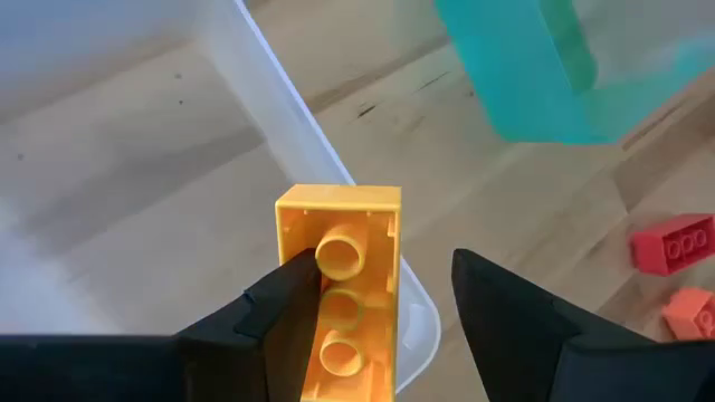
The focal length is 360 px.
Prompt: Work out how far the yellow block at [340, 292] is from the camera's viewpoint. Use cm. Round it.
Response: 9

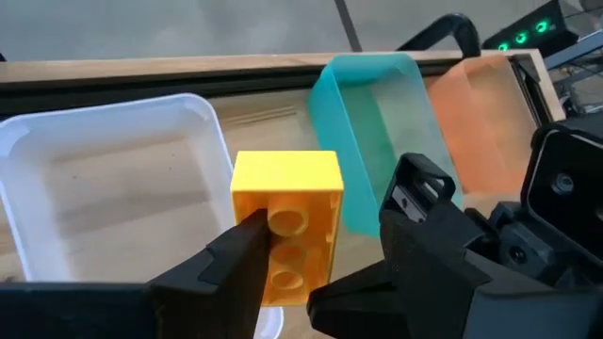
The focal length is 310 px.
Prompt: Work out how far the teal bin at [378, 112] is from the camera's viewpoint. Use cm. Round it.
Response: 40

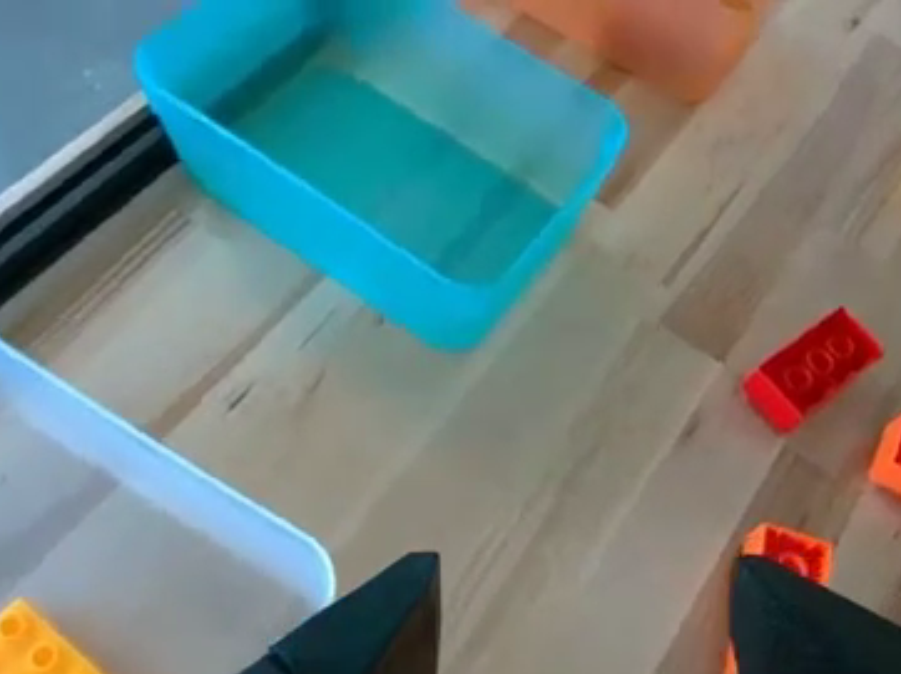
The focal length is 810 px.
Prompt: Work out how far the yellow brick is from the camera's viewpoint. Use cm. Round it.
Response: 28

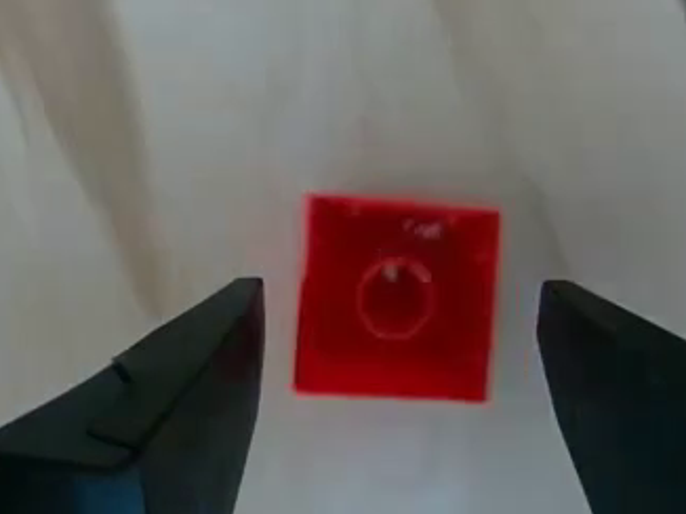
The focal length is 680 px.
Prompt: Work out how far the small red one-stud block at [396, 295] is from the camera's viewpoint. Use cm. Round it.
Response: 11

